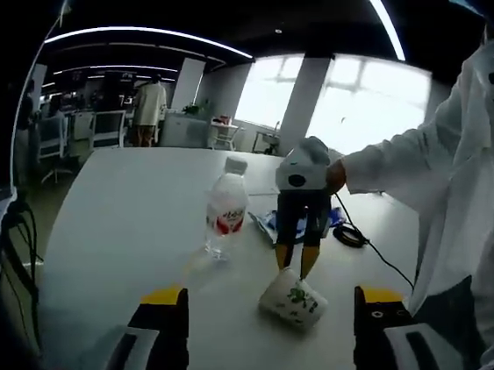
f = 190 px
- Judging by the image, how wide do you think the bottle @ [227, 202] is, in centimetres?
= 5.8
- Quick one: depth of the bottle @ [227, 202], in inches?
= 10.1
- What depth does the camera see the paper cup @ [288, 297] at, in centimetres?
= 21.6
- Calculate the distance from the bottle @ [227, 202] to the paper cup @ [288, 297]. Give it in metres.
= 0.154
